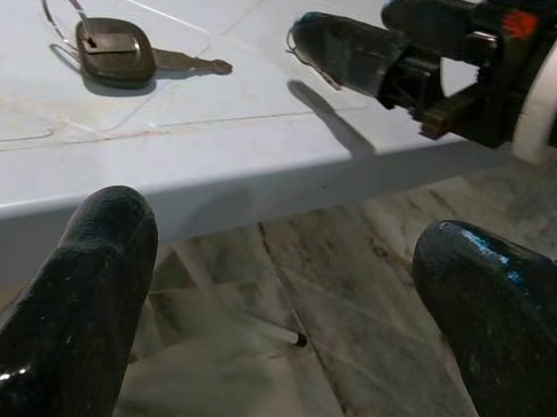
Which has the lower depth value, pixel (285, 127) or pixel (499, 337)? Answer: pixel (499, 337)
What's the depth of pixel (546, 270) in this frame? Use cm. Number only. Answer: 7.3
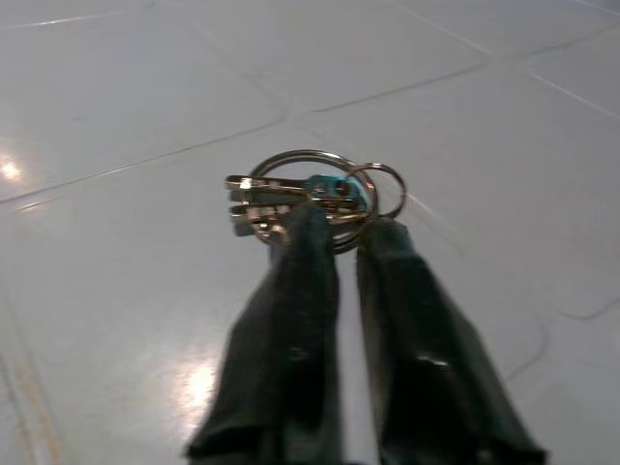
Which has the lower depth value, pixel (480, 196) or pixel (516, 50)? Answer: pixel (480, 196)
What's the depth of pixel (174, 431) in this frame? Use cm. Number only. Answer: 8.2
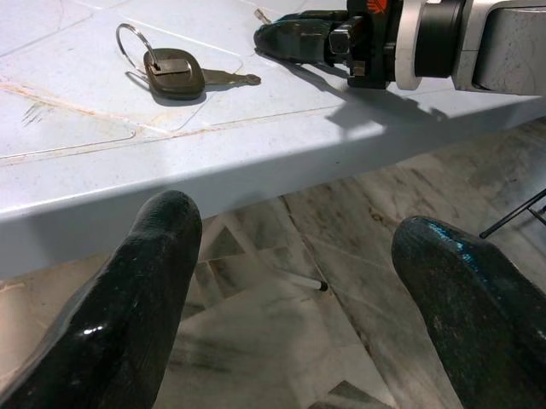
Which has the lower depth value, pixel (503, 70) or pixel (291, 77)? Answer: pixel (503, 70)
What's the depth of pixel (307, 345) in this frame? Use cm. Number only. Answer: 87.0
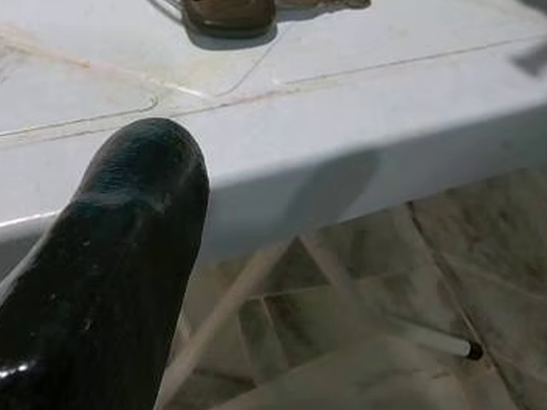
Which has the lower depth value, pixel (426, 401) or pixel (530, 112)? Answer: pixel (530, 112)
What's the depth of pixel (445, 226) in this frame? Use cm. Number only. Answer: 107.6
